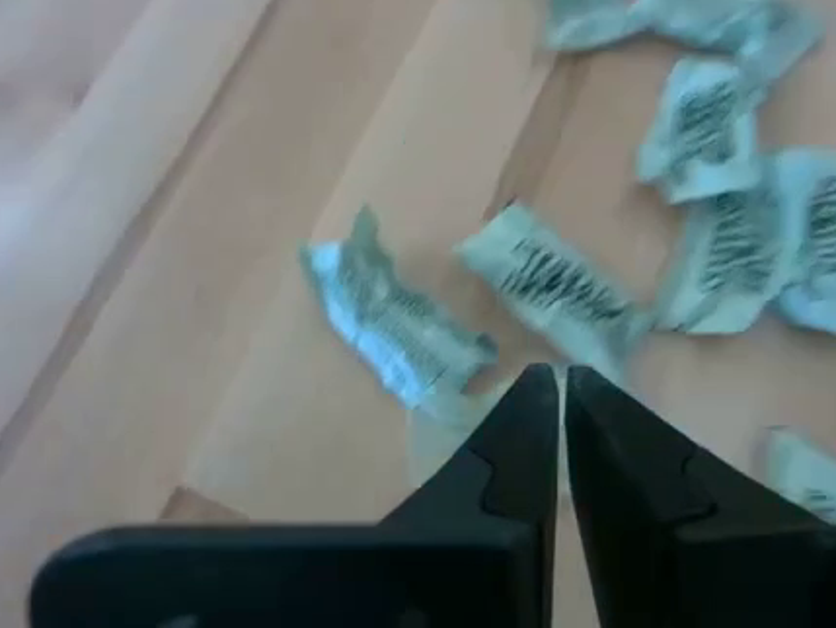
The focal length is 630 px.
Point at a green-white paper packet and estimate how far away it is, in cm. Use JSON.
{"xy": [423, 353], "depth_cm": 15.9}
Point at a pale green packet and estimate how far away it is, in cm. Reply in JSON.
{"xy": [835, 297], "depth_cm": 16.2}
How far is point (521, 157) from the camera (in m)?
0.186
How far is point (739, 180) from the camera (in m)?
0.169
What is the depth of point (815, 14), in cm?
20.0
